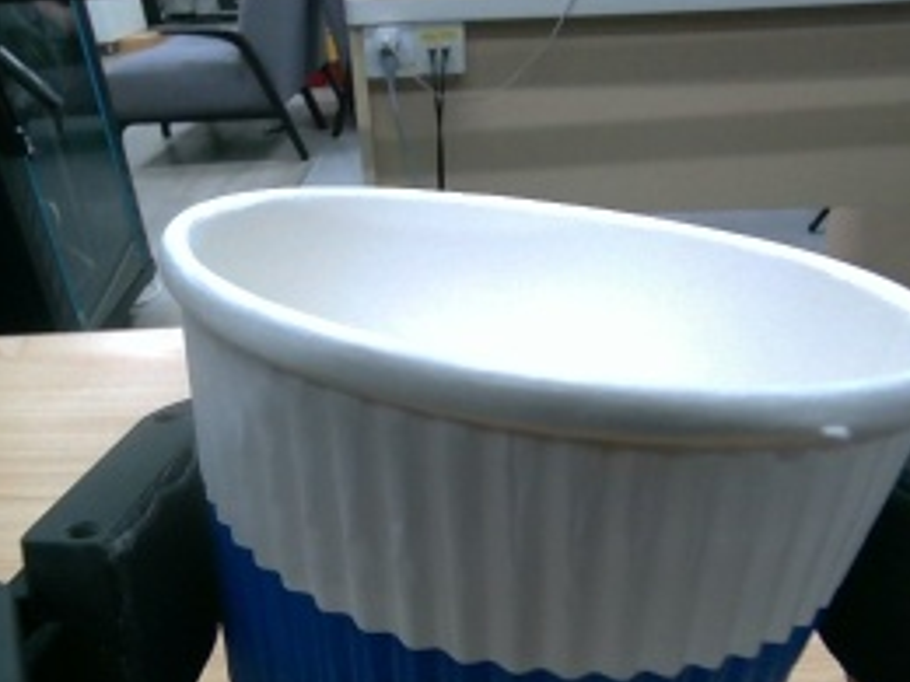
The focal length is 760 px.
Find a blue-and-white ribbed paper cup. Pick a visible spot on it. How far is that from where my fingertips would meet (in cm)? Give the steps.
Where the fingertips would meet: at (506, 442), depth ≈ 11.2 cm
Blue-and-white ribbed paper cup: at (565, 410), depth ≈ 4.7 cm
Forward = object depth - fingertip depth = 4.7 - 11.2 = -6.5 cm
Right of the fingertips ≈ -0.2 cm
Down from the fingertips ≈ -0.6 cm
Distance = sqrt(forward^2 + right^2 + down^2) = sqrt((-6.5)^2 + (-0.2)^2 + (-0.6)^2) = 6.5 cm
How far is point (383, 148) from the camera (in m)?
1.396
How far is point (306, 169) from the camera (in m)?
3.011
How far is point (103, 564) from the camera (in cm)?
6.4
